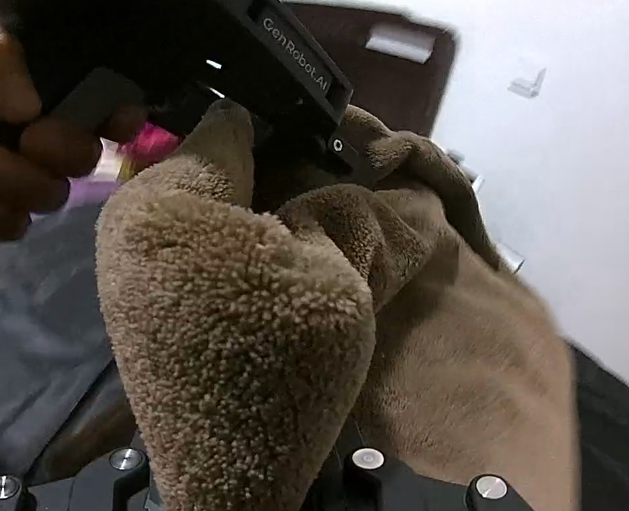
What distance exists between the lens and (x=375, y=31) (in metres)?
1.251

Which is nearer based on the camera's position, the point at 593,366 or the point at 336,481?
the point at 336,481

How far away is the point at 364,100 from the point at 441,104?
0.889 feet

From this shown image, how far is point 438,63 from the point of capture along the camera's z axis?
1.116 m

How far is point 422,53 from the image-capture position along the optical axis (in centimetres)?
113.8

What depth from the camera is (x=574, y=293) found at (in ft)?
3.024

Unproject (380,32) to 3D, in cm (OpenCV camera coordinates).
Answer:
(24.9, -74.9, 123.6)

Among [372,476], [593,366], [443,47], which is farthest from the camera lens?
[443,47]

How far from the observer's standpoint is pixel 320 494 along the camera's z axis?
0.076m

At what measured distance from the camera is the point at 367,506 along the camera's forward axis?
7.4 cm

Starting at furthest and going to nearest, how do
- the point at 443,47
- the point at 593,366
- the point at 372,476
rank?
the point at 443,47
the point at 593,366
the point at 372,476

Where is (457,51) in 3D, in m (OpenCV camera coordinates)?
(0.455, -0.614, 1.090)

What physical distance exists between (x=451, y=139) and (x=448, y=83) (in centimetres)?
17.6

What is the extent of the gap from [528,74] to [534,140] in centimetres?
18.7

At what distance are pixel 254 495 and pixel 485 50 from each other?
1270 mm

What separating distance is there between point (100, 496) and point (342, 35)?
1.560m

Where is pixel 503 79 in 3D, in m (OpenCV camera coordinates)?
(0.549, -0.495, 1.005)

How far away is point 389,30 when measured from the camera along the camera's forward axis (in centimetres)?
121.4

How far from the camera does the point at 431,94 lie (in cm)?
115.6

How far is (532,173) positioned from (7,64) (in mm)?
1144

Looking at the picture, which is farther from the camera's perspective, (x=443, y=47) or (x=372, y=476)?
(x=443, y=47)

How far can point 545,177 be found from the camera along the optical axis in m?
0.963
